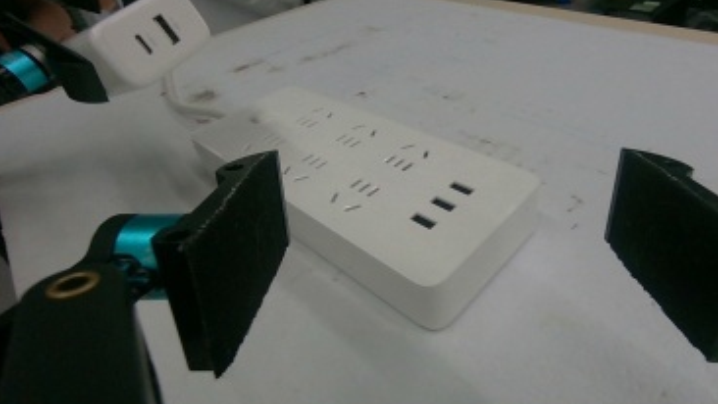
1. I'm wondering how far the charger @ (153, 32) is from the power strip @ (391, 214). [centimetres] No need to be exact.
13 cm
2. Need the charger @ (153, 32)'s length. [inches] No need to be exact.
2 in
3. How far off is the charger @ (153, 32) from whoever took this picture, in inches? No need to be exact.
7 in
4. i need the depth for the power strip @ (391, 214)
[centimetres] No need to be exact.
20 cm
